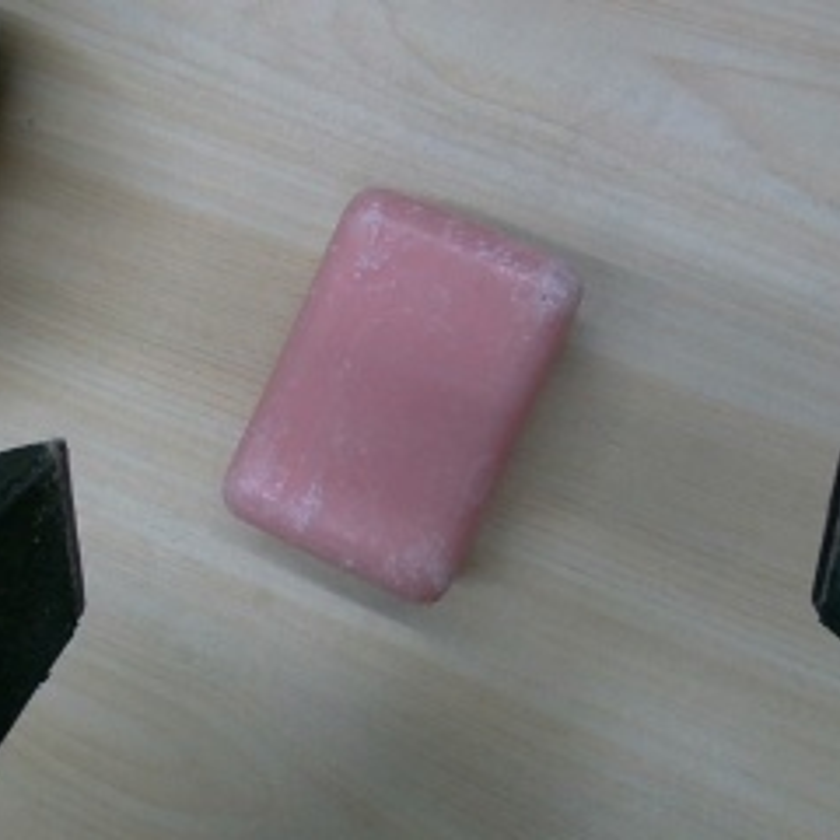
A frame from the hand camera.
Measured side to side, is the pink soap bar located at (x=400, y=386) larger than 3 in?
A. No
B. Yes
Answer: A
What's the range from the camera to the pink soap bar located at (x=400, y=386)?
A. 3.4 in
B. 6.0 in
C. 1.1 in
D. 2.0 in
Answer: B
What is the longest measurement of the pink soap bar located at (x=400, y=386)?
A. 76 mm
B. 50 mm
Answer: A
